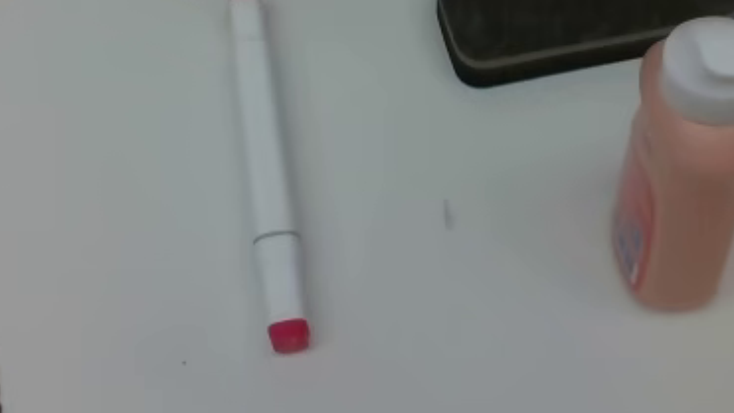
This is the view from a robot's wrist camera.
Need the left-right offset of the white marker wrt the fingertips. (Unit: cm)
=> 3.1 cm left.
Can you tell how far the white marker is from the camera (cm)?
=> Roughly 41.6 cm.
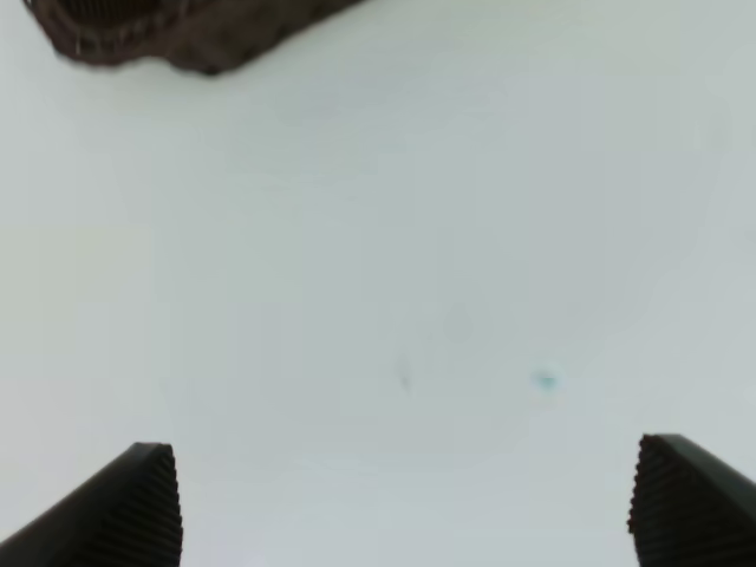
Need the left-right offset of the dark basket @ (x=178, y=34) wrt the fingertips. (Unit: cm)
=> 9.1 cm left.
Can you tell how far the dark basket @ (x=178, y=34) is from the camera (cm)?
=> Roughly 31.2 cm.
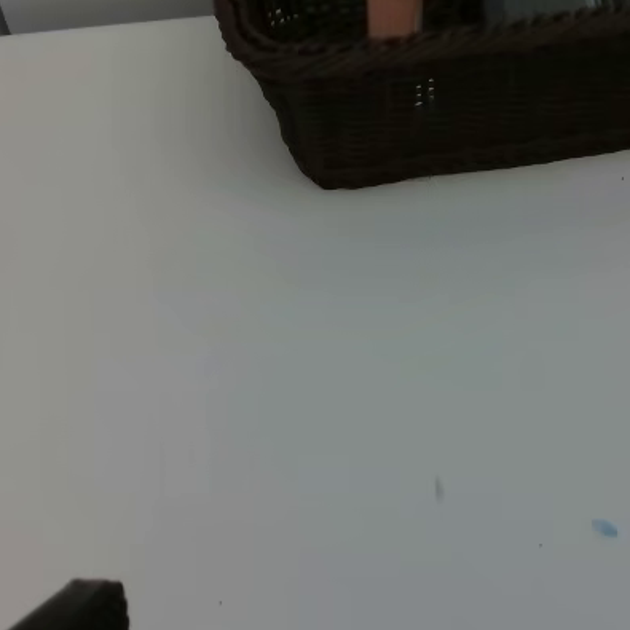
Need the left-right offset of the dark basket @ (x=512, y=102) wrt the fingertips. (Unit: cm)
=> 5.2 cm right.
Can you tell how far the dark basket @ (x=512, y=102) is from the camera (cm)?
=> Roughly 49.6 cm.
